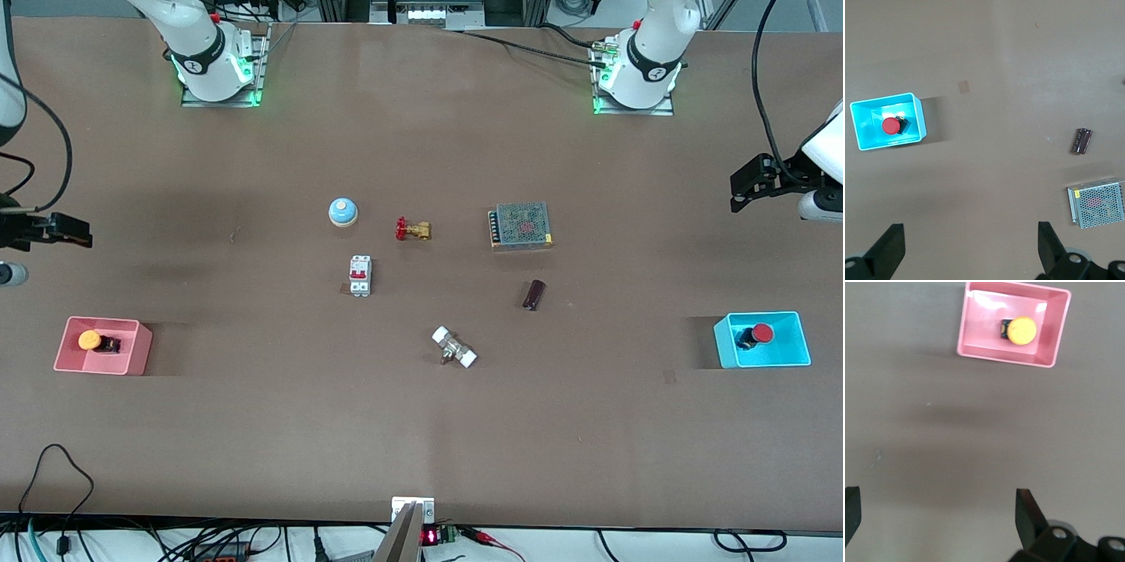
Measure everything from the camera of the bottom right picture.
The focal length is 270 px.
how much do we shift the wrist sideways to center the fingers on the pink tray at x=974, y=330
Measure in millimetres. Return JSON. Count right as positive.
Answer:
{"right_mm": 41}
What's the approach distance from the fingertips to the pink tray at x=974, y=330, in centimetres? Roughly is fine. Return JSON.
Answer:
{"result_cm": 29}
